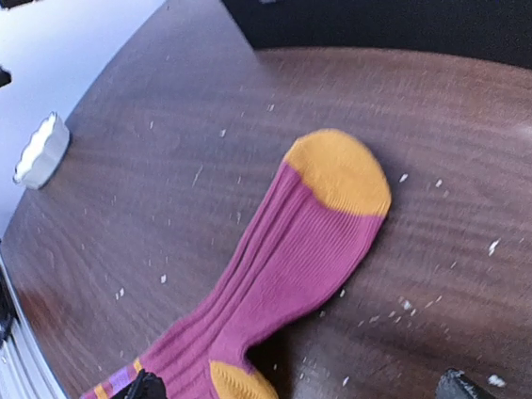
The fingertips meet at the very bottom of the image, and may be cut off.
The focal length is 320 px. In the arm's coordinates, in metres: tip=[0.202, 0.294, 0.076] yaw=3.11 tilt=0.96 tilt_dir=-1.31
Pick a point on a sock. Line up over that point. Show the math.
Sock: at (314, 226)
Going straight down, the gripper lands at: (351, 387)
Gap right in the picture ~ -0.013 m
Gap up in the picture ~ 0.090 m
Picture right, in the arm's axes = (cos(yaw), sin(yaw)) = (cos(3.11), sin(3.11)) = (-1.000, 0.032)
Picture up, in the arm's axes = (-sin(yaw), cos(yaw)) = (-0.032, -1.000)
Move = gap right * picture right + gap up * picture up = -0.013 * (-1.000, 0.032) + 0.090 * (-0.032, -1.000) = (0.010, -0.090) m
New position = tip + move = (0.202, 0.294) + (0.010, -0.090) = (0.212, 0.204) m
Distance to move = sqrt(0.010**2 + (-0.090)**2) = 0.091 m
Lined up to begin with (within 0.02 m)? 0.091 >= 0.02, so no
